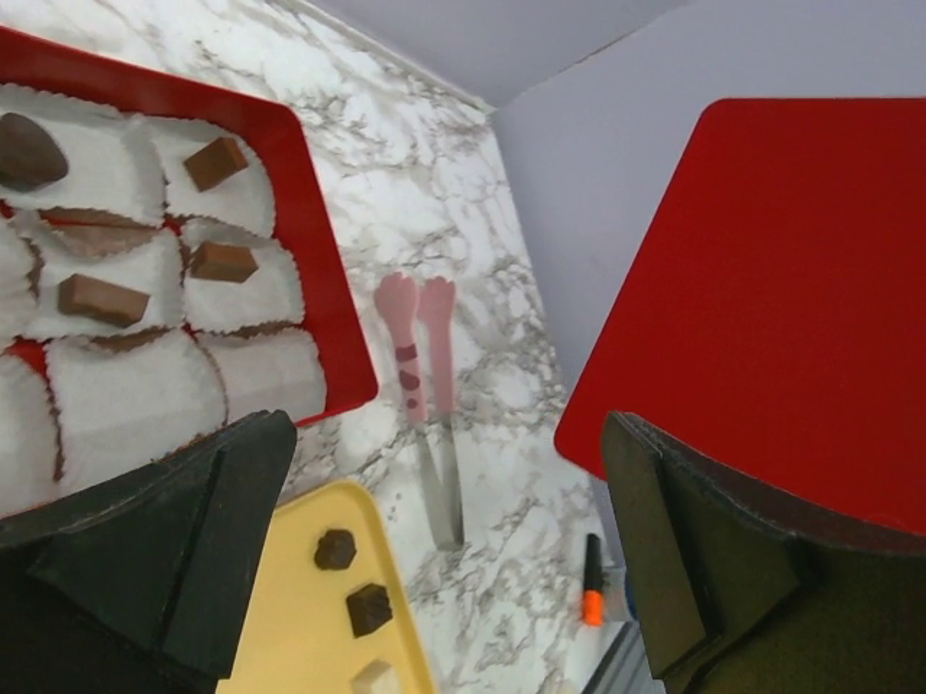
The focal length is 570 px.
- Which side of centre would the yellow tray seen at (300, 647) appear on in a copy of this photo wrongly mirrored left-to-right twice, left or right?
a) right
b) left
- b
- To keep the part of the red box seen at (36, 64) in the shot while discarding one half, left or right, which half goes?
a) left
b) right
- b
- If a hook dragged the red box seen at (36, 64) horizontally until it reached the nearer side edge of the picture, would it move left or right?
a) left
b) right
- a
